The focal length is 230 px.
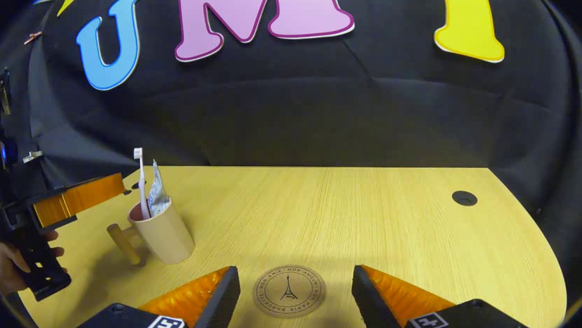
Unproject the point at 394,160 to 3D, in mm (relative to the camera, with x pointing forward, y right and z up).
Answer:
(474, 234, 12)

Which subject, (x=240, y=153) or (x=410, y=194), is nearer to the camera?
(x=410, y=194)

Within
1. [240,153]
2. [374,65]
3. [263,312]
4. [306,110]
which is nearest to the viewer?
[263,312]

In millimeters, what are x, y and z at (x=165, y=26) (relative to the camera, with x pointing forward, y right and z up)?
(347, -272, 343)

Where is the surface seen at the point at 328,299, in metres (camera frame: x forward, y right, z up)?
(0.218, 0.044, -0.179)

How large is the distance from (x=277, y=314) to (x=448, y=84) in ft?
1.665

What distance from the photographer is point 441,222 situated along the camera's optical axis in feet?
0.970

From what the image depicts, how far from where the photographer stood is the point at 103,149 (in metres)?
0.639

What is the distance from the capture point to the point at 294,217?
380 millimetres

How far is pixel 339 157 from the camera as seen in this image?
1.665 ft

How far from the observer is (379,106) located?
405mm

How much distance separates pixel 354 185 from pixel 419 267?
0.239 m

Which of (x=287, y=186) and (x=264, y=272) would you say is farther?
(x=287, y=186)

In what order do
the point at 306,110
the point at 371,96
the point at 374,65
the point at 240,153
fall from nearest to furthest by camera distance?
the point at 374,65, the point at 371,96, the point at 306,110, the point at 240,153

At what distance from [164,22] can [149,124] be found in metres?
0.327

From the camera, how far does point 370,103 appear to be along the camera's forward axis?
1.329 feet

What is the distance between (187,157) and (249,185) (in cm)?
25.3

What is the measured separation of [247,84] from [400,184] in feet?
1.257

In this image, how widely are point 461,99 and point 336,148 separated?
305mm

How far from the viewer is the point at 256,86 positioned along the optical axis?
1.397 feet

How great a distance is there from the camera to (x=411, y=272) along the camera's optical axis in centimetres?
22.7

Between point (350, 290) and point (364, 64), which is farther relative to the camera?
point (364, 64)

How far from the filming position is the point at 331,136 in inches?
18.67
